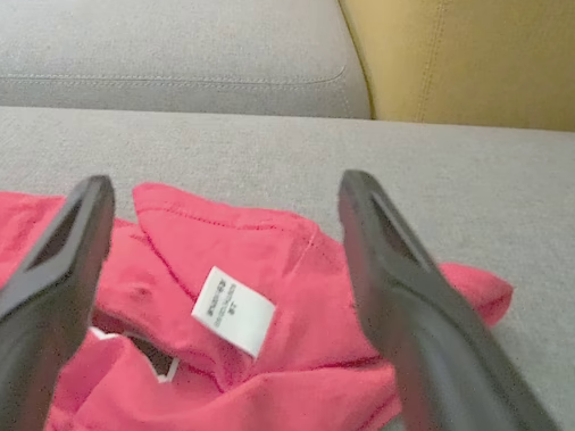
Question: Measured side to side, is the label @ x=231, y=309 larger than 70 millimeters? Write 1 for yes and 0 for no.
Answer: 0

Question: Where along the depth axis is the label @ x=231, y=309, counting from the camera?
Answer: around 227 millimeters

